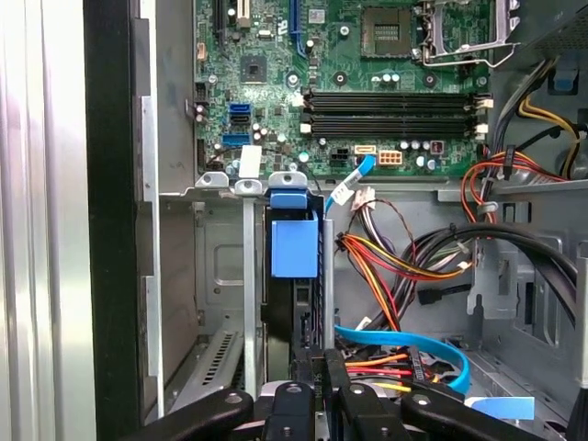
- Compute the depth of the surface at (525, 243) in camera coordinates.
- 23.2 centimeters
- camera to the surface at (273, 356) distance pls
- 17.4 centimeters
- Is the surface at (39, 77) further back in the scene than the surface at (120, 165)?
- Yes
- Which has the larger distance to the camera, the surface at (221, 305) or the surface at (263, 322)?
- The surface at (221, 305)
